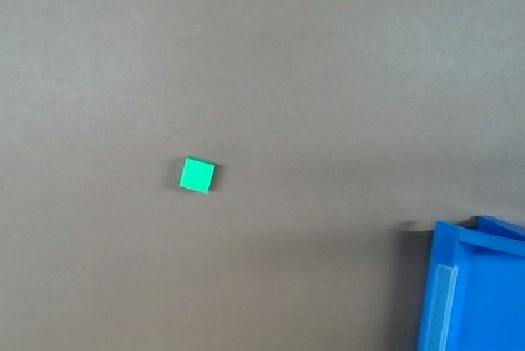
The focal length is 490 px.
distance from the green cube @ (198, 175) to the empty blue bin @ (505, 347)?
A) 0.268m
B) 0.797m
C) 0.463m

C

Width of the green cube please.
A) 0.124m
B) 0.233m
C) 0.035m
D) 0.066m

C

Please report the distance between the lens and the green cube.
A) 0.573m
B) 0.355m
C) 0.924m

A

